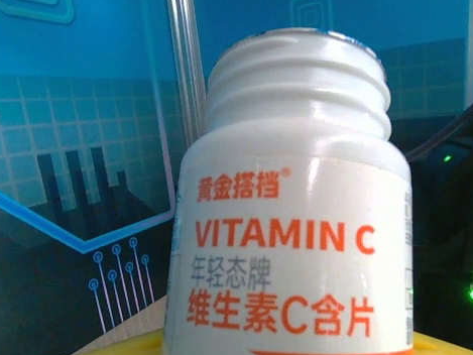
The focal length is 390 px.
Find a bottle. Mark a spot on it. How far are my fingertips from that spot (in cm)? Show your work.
Where the fingertips would meet: pixel (281, 349), depth ~ 9.3 cm
Bottle: pixel (288, 329), depth ~ 5.1 cm
Ahead = object depth - fingertip depth = 5.1 - 9.3 = -4.2 cm
Right of the fingertips ~ 0.0 cm
Down from the fingertips ~ -1.8 cm
Distance = sqrt(ahead**2 + right**2 + down**2) = sqrt((-4.2)**2 + 0.0**2 + (-1.8)**2) = 4.6 cm
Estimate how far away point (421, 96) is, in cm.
60.9
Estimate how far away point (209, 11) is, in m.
0.741
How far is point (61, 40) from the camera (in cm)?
56.2
